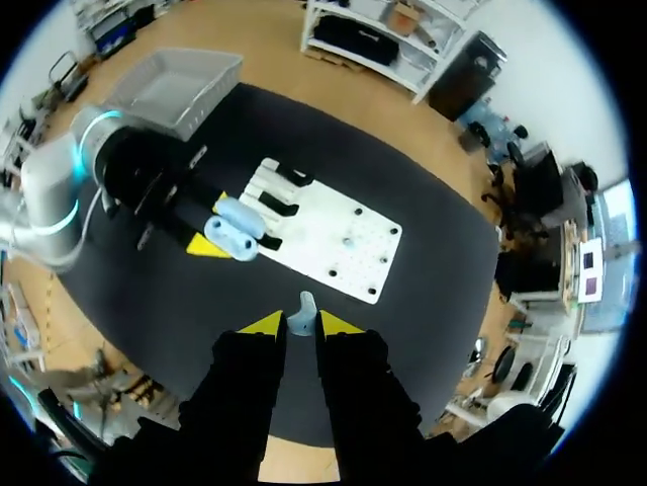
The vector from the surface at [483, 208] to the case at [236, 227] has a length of 200.0 cm.
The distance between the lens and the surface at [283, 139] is 39.6 cm.
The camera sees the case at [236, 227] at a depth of 17.1 cm.
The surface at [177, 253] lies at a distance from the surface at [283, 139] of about 29.7 cm.
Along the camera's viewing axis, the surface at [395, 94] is 145.4 cm out.
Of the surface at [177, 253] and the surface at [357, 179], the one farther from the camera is the surface at [357, 179].
